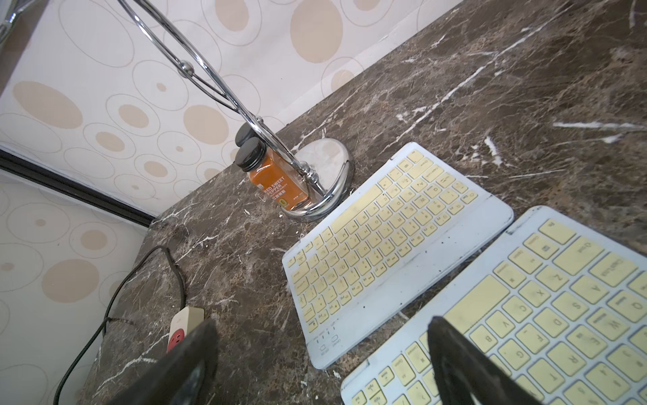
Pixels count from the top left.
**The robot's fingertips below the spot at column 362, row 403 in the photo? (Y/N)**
N.

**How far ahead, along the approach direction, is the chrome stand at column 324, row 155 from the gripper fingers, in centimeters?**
29.9 cm.

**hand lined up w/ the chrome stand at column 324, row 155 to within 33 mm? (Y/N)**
Y.

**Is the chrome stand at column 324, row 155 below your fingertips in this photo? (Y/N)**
N.

